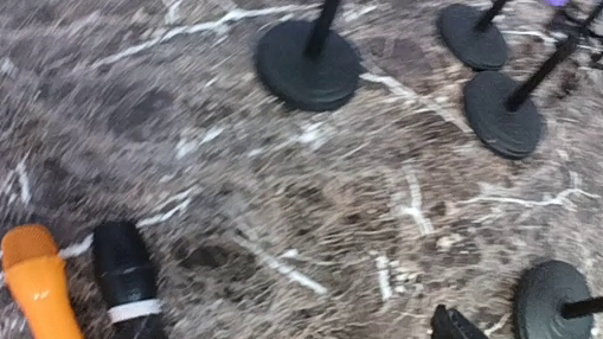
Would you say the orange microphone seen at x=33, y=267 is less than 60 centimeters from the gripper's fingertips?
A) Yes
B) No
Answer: A
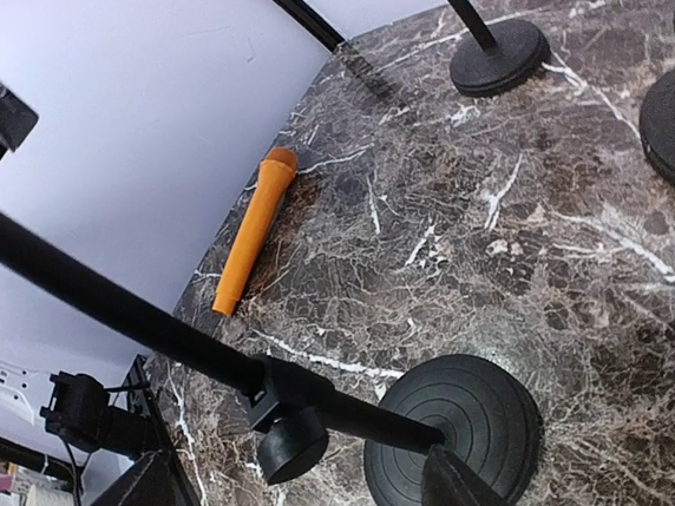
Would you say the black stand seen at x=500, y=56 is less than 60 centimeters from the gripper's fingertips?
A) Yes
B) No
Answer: A
